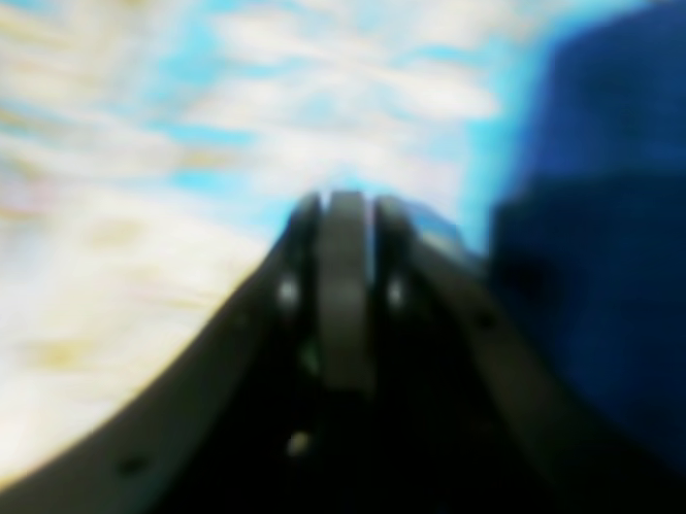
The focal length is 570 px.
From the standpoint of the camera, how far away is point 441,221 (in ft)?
0.39

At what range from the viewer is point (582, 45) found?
117mm

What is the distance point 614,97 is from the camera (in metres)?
0.12

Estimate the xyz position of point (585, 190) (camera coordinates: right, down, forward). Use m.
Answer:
(0.048, -0.013, 0.111)

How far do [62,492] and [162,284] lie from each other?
82 mm

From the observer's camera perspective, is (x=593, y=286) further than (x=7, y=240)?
No

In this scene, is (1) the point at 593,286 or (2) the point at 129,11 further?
(2) the point at 129,11

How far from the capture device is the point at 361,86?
12.5cm

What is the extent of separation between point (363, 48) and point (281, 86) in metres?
0.02

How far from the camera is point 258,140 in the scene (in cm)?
12.9

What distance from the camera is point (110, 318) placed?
0.437ft

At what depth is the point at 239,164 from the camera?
130 millimetres

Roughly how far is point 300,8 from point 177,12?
30 mm

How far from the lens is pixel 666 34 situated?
114 millimetres

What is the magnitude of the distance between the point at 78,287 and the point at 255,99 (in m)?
0.06

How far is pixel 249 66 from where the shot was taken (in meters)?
0.13

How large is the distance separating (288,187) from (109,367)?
5.9 centimetres

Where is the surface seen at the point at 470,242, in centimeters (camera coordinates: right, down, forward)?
(2.6, -0.3, 11.6)

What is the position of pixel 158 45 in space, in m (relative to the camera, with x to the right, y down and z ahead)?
(-0.043, -0.050, 0.135)

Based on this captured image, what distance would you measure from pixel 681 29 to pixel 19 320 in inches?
6.34
